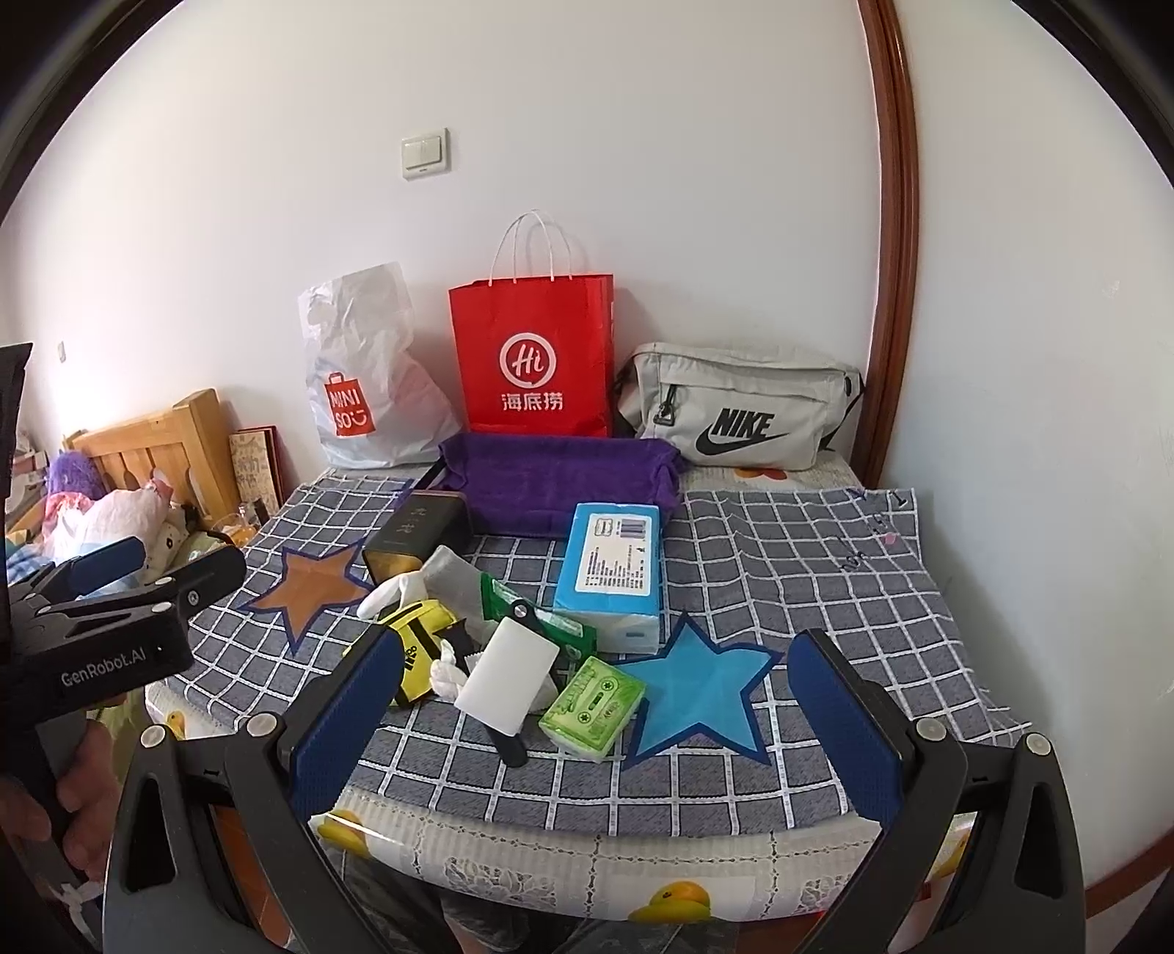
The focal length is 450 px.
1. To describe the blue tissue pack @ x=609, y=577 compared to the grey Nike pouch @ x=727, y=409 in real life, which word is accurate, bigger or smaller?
smaller
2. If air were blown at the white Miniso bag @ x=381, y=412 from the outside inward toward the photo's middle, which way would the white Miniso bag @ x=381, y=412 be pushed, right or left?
right
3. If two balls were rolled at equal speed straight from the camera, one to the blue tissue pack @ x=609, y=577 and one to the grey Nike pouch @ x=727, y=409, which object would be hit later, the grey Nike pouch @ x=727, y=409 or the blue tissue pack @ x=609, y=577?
the grey Nike pouch
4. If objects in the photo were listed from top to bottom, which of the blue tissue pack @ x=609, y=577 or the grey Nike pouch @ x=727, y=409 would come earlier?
the grey Nike pouch
